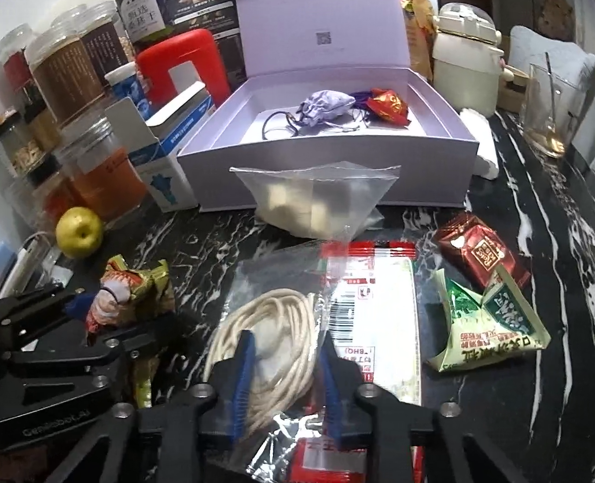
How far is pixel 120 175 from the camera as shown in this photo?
21.1 centimetres

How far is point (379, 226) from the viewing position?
0.184m

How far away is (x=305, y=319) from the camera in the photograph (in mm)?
121

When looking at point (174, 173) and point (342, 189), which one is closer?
point (342, 189)

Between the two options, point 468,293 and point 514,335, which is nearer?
point 514,335

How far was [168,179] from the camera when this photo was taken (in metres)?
0.209

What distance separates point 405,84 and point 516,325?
323mm

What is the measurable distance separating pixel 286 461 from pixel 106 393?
83 mm

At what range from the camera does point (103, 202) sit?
21.3 cm

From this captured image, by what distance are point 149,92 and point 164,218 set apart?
155mm

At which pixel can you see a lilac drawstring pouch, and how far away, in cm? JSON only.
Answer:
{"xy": [325, 105], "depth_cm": 27.1}

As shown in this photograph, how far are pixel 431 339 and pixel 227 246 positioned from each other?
0.149 m

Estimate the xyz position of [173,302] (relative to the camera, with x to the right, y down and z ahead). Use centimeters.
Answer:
(-6.8, 3.3, 13.5)

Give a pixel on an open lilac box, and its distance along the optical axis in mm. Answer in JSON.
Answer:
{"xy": [423, 164], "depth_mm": 166}

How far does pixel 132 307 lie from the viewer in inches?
4.44

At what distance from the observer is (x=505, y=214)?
0.174m

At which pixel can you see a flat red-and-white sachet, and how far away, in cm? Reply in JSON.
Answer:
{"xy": [373, 301], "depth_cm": 13.6}

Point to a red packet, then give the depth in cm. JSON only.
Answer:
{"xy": [388, 105], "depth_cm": 26.3}

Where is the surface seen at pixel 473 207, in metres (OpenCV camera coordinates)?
(0.141, -0.030, 0.183)

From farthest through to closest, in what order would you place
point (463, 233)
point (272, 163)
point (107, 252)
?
point (107, 252) > point (272, 163) > point (463, 233)

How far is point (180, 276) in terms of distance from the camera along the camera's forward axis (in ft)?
0.599
